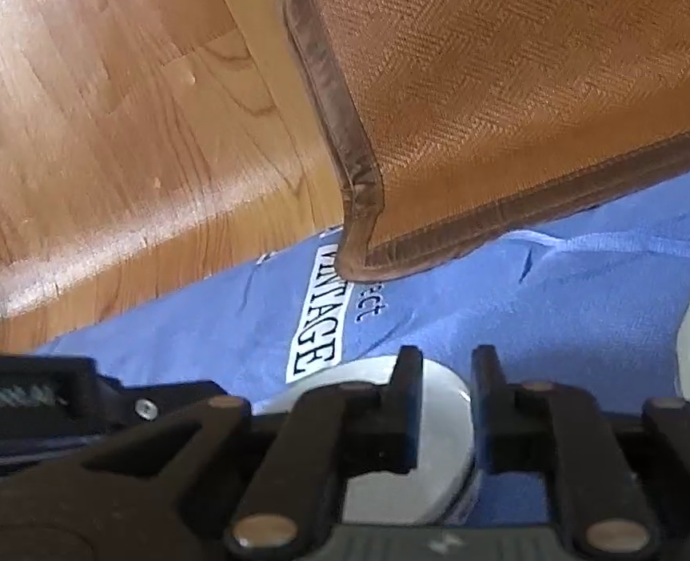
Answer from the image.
1. Give me the range from the camera to point (x=317, y=198). Answer in centimetres. Roughly is fine. Leave out the unit.
56
2. Locate the woven brown mat with one point.
(x=538, y=58)
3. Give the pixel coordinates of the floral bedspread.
not in this picture
4. Compute the norm of the vector from point (x=637, y=210) to point (x=153, y=451). Answer in centimetres. Roughly is fine. Leave out the unit.
29
